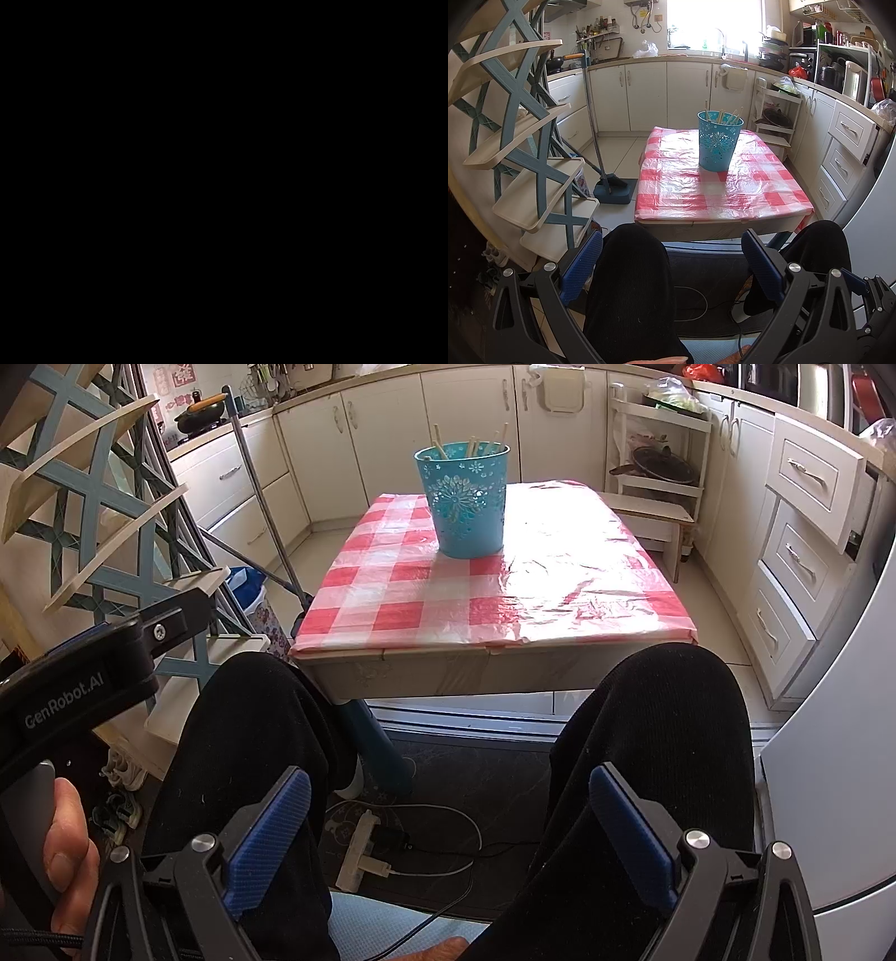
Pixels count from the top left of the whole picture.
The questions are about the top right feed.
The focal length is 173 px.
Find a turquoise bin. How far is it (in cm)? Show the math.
Location: (718, 145)
Edge pixels: (698, 139), (735, 146)
Size in pixels = sqrt((735 - 698)^2 + (146 - 139)^2) = 38 px
Actual size ≈ 11.4 cm
Depth = focal length * actual size / size in pixels = 173 * 11.4 / 38 = 51.9 cm
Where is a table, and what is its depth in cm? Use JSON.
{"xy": [722, 196], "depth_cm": 45.0}
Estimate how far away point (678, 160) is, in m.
0.59
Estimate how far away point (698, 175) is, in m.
0.53
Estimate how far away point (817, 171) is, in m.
0.91
